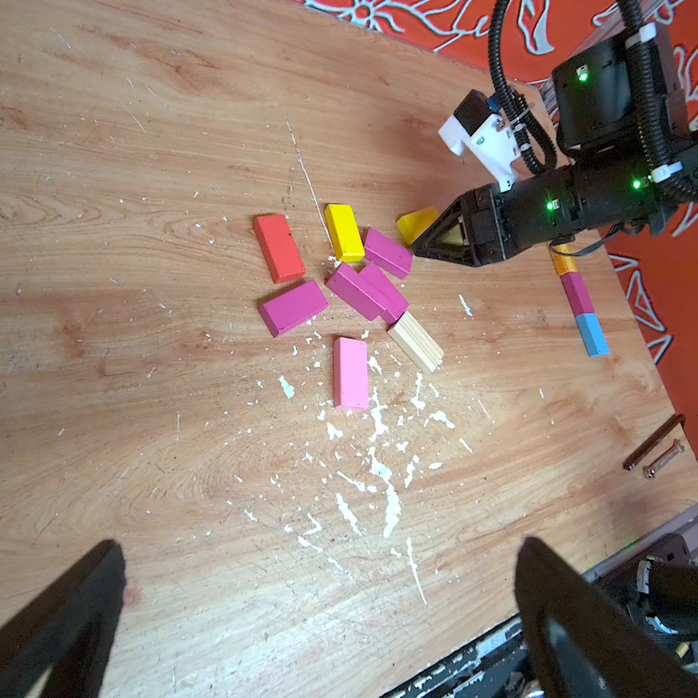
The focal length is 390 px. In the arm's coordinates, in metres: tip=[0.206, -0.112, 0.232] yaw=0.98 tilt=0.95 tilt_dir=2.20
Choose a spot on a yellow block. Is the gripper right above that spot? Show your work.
Yellow block: at (338, 214)
Spot straight below the gripper: (188, 529)
Gap right in the image: about 0.115 m
Gap up in the image: about 0.278 m
Image right, in the arm's axes = (cos(yaw), sin(yaw)) = (cos(0.98), sin(0.98)) = (0.557, 0.830)
Image up, in the arm's axes = (-sin(yaw), cos(yaw)) = (-0.830, 0.557)
Move = gap right * image right + gap up * image up = 0.115 * (0.557, 0.830) + 0.278 * (-0.830, 0.557) = (-0.167, 0.250) m
New position = tip + move = (0.206, -0.112) + (-0.167, 0.250) = (0.039, 0.138) m
Distance to move = sqrt((-0.167)^2 + 0.250^2) = 0.301 m
Lined up (within 0.02 m)? 0.301 >= 0.02, so no
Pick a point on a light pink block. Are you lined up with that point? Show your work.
Light pink block: at (350, 350)
Spot straight below the gripper: (188, 529)
Gap right in the image: about 0.125 m
Gap up in the image: about 0.138 m
Image right, in the arm's axes = (cos(yaw), sin(yaw)) = (cos(0.98), sin(0.98)) = (0.557, 0.830)
Image up, in the arm's axes = (-sin(yaw), cos(yaw)) = (-0.830, 0.557)
Move = gap right * image right + gap up * image up = 0.125 * (0.557, 0.830) + 0.138 * (-0.830, 0.557) = (-0.045, 0.181) m
New position = tip + move = (0.206, -0.112) + (-0.045, 0.181) = (0.161, 0.069) m
Distance to move = sqrt((-0.045)^2 + 0.181^2) = 0.187 m
Lined up (within 0.02 m)? 0.187 >= 0.02, so no
